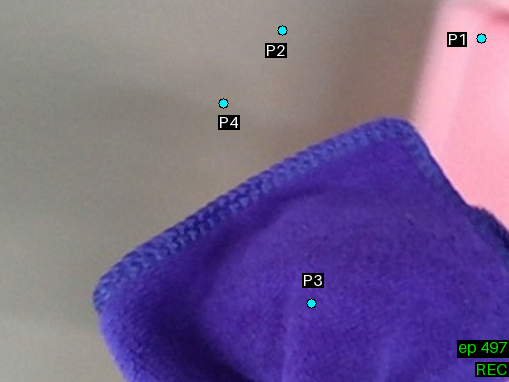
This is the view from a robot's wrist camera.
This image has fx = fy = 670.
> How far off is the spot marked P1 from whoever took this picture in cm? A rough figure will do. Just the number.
35
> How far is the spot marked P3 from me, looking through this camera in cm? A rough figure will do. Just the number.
16
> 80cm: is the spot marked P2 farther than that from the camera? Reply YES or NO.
NO
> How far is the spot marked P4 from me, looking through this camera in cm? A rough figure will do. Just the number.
38
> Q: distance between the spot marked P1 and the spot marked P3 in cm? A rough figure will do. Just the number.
24
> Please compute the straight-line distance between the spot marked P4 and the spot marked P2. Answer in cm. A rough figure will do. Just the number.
5
